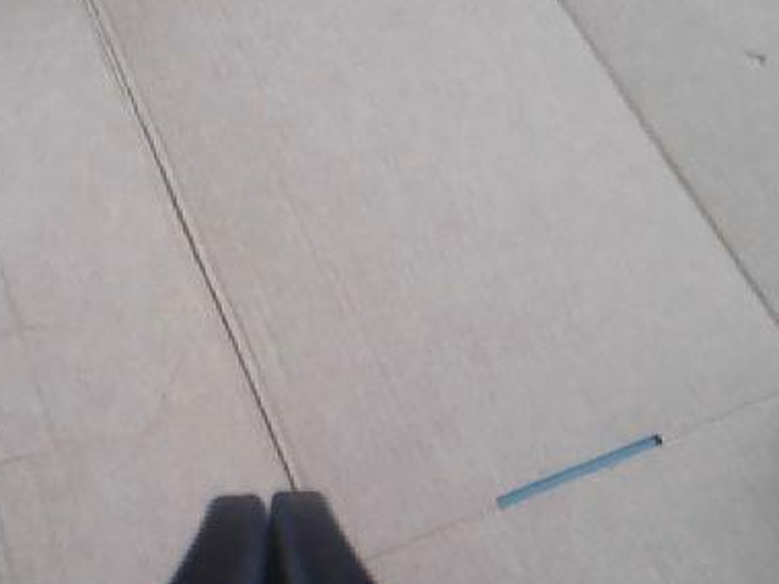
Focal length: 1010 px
How far ahead of the fingertips, along the approach axis, is the board at (432, 227), in meters? Return JSON.
Answer: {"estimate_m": 0.240}
Is the board at (432, 227) on the gripper's right or left side? Return JSON.
Answer: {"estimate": "right"}
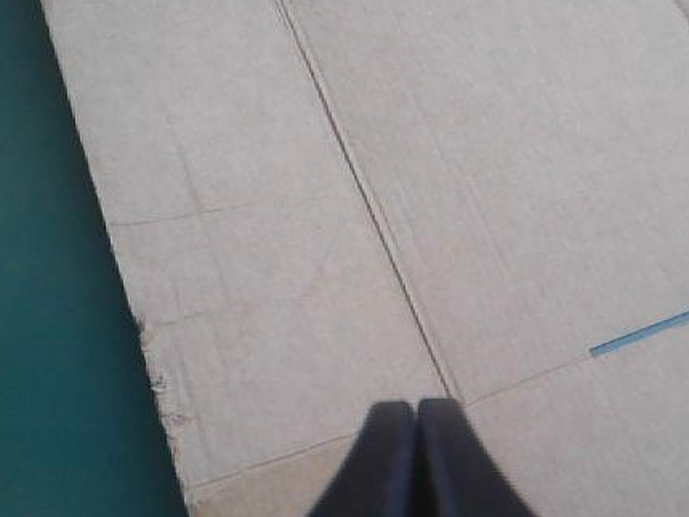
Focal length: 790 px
How far ahead of the fingertips, along the approach axis, is the board at (545, 146), in meters? Return JSON.
Answer: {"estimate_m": 0.230}
Is the board at (545, 146) on the gripper's right or left side? Return JSON.
Answer: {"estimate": "right"}
